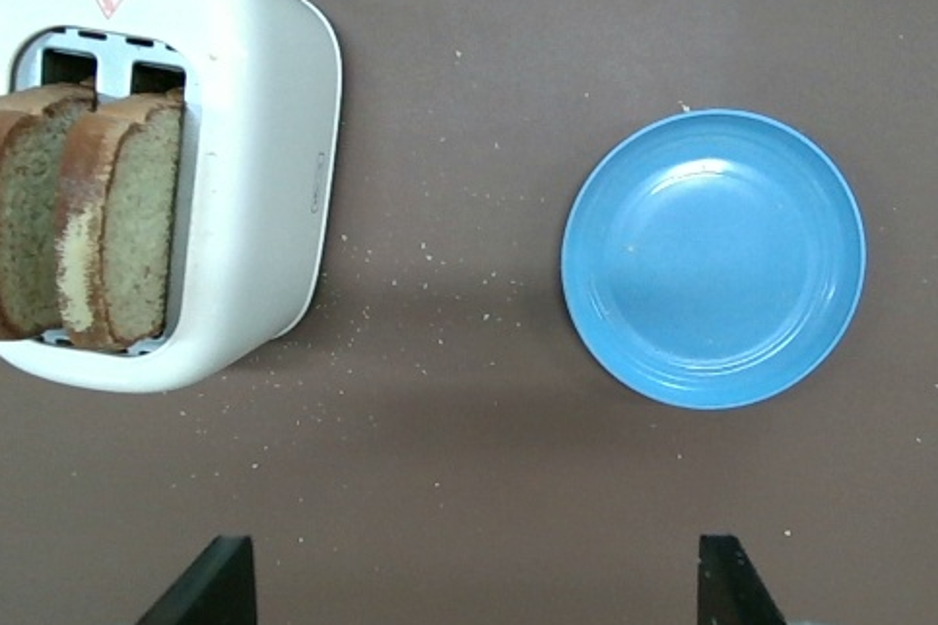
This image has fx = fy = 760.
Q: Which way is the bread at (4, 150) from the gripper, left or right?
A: left
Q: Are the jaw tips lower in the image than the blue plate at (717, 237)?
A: yes
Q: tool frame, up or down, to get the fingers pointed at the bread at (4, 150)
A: up
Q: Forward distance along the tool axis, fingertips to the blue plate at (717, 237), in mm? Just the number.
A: 350
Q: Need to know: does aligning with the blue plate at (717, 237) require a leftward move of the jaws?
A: no
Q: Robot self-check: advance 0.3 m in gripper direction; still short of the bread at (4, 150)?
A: no
